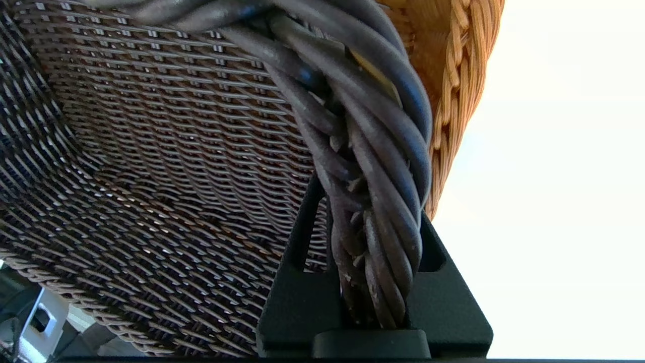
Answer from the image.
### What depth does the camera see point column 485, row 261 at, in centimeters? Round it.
It's 32cm away.

